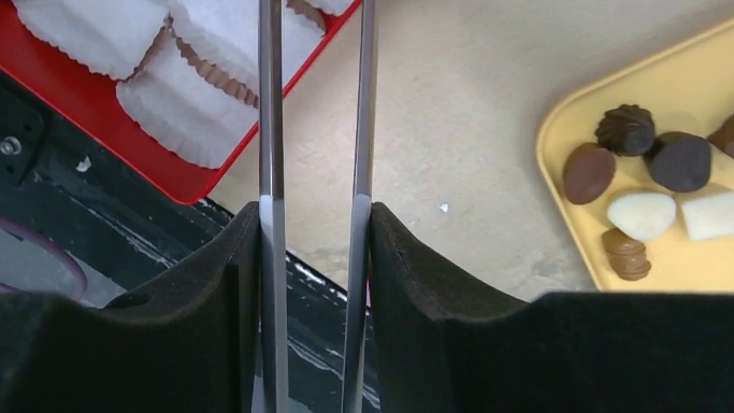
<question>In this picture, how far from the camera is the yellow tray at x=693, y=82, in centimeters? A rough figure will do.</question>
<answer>Roughly 25 cm</answer>
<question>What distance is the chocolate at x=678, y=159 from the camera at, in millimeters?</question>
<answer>Roughly 246 mm</answer>
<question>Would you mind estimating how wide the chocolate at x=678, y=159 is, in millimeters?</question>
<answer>Roughly 32 mm</answer>
